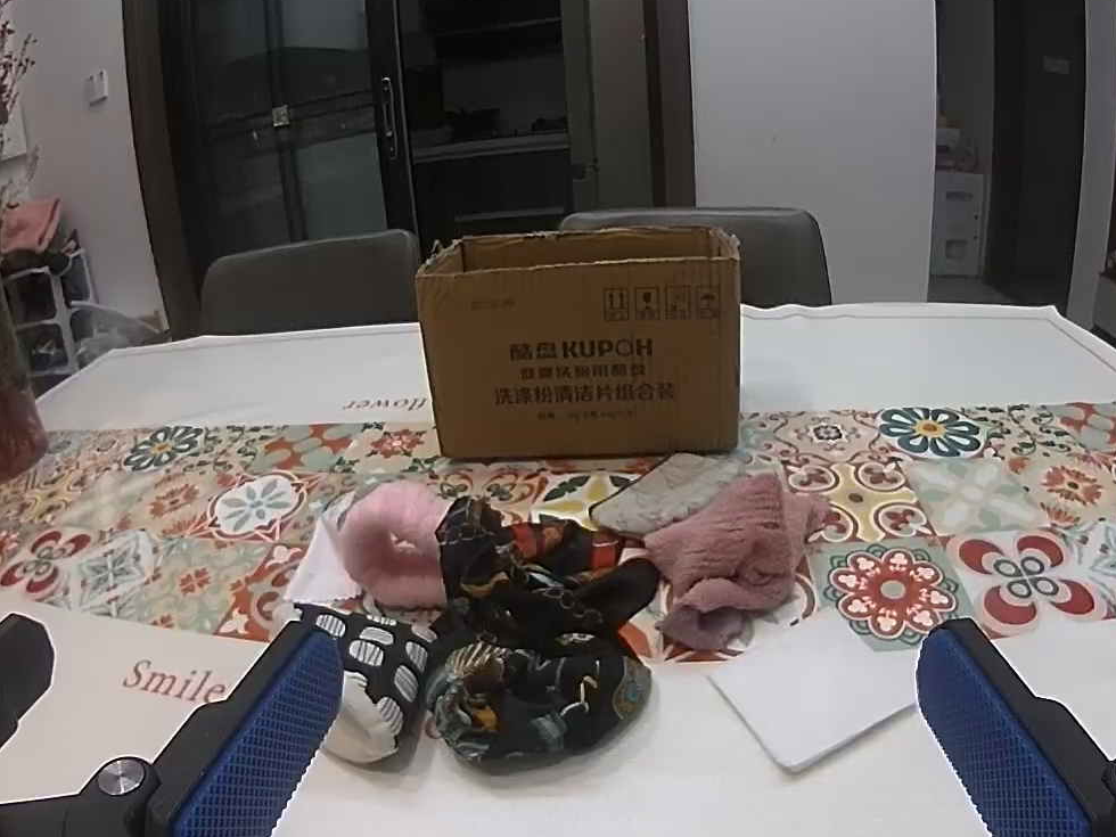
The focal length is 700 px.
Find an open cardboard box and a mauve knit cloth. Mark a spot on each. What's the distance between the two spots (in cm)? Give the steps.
Open cardboard box: pixel (580, 350), depth ≈ 49.8 cm
Mauve knit cloth: pixel (733, 549), depth ≈ 36.7 cm
Gap across the image ≈ 14.9 cm
Depth gap = 49.8 − 36.7 = 13.1 cm
Distance = √(gap across the image² + depth gap²) = √(14.9² + 13.1²) = 19.8 cm
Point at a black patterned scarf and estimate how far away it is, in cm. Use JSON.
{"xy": [546, 629], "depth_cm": 32.6}
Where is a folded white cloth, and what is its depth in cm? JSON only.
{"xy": [819, 703], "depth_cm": 30.9}
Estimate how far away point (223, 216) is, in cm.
176.7
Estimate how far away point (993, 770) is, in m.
0.08
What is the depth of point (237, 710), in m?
0.08
